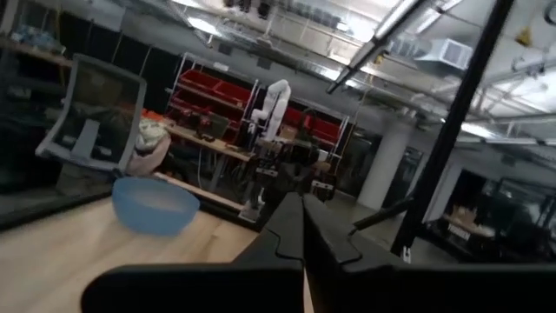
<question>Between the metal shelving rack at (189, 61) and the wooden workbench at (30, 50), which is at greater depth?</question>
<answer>the metal shelving rack</answer>
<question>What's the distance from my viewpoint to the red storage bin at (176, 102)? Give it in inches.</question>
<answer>143.4 inches</answer>
